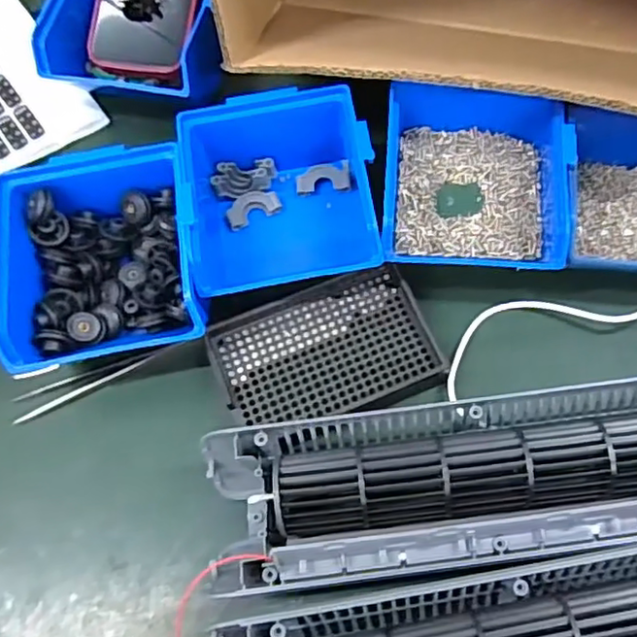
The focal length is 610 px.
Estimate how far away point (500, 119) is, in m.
0.385
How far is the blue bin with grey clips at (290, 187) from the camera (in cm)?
41.3
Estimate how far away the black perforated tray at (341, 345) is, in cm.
39.5
